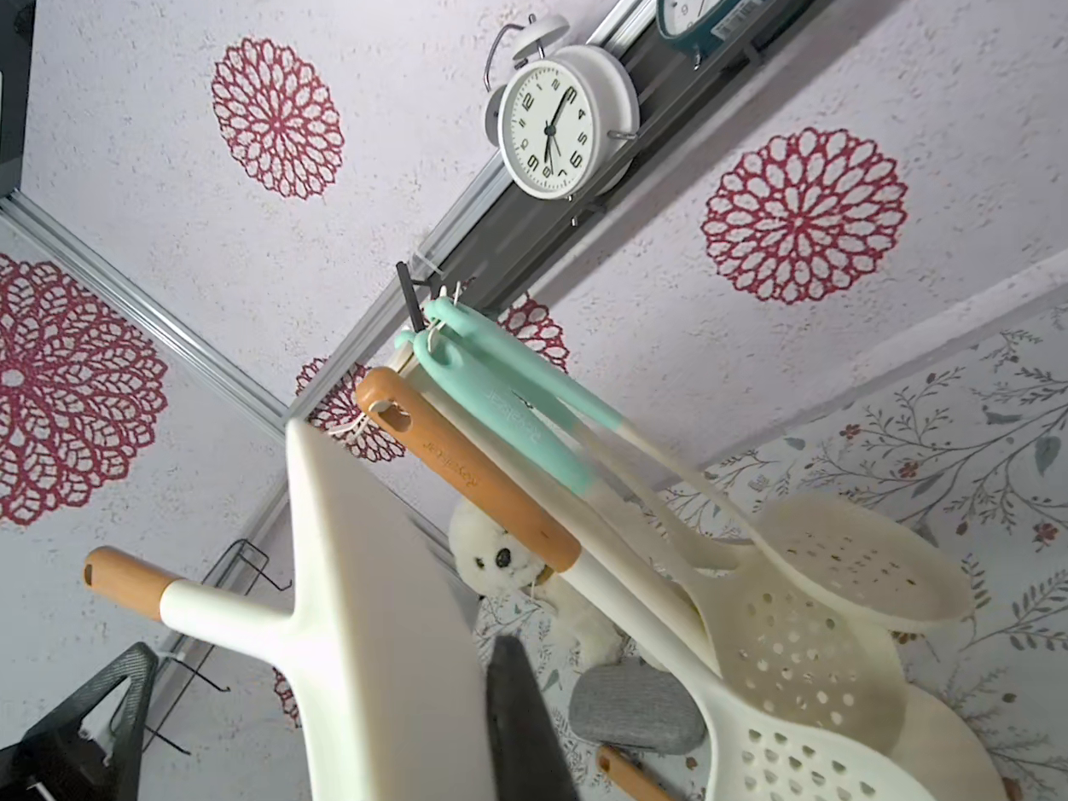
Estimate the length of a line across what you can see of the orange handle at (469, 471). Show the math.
Real size ≈ 12.7 cm
Edges: (363, 378), (574, 563)
Apparent size = √((574 − 363)² + (563 − 378)²) = 281 px
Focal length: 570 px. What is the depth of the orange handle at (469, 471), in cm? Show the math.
Depth = focal length × real size / apparent size = 570 × 12.7 / 281 = 25.8 cm
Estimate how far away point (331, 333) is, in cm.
83.1
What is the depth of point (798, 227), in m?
0.556
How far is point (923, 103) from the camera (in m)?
0.471
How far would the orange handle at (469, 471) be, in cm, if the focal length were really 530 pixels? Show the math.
Depth = focal length × real size / apparent size = 530 × 12.7 / 281 = 24.0 cm
